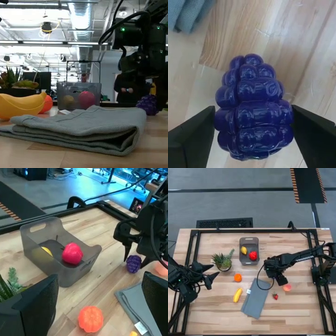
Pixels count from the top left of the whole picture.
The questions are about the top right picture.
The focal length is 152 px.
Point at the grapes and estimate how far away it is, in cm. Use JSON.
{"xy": [252, 106], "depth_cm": 7.9}
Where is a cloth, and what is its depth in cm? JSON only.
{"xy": [179, 11], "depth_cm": 8.9}
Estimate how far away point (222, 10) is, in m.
0.104
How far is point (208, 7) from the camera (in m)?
0.099
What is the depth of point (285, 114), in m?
0.080
